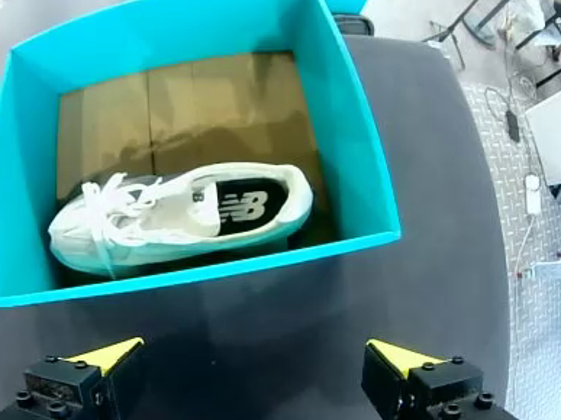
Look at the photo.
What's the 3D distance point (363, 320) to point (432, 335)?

12.0 centimetres

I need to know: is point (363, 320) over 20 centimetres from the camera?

Yes

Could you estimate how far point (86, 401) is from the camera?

5.5 centimetres

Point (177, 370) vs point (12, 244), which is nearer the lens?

Point (12, 244)

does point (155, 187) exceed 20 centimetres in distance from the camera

Yes

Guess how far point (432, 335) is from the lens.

37.2 centimetres

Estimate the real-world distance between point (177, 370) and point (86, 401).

30.8 centimetres

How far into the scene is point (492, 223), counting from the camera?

42.1 centimetres

